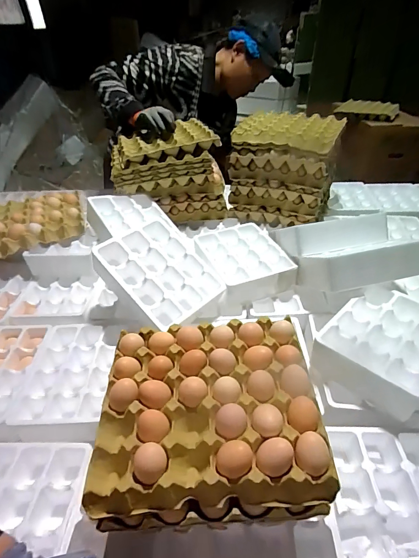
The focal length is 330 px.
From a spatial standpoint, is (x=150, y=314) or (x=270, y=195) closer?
(x=150, y=314)

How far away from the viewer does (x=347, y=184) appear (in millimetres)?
1331

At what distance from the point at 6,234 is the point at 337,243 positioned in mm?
855

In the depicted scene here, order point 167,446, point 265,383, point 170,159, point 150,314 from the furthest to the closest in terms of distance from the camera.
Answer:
point 170,159
point 150,314
point 265,383
point 167,446

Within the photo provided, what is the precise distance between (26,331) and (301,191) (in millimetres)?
818

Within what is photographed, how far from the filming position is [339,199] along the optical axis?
1223 mm

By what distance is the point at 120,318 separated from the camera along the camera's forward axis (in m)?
0.768

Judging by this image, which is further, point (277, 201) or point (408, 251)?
point (277, 201)

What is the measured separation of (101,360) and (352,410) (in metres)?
0.490

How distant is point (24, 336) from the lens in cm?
77.4

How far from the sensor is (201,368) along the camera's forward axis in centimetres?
49.0

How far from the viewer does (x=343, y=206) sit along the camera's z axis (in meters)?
1.192

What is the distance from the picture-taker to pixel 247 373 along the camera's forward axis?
1.582 ft

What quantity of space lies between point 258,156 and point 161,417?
0.802 m

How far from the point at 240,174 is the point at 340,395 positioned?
726 mm

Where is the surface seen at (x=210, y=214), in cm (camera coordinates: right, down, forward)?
(0.4, -21.1, 111.6)

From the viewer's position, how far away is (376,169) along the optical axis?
1.829 m

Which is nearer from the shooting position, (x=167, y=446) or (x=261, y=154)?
(x=167, y=446)

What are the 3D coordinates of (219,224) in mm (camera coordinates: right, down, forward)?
(34, -182, 1125)

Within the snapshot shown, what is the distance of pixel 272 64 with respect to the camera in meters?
1.167

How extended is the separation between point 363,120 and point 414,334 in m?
1.472

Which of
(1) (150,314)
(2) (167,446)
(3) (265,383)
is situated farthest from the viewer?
(1) (150,314)

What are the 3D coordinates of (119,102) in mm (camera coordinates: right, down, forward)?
(-288, -564, 1101)
